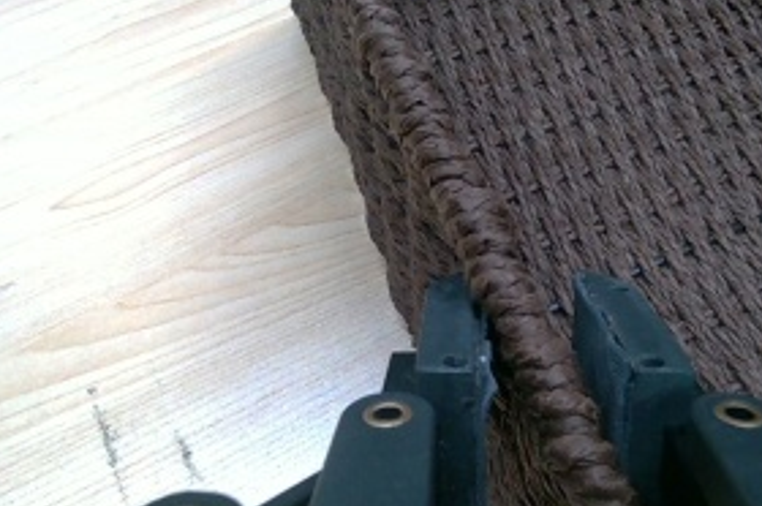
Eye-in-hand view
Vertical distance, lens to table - 19.5 centimeters
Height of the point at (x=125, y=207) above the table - 0.0 centimeters
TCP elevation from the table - 9.0 centimeters
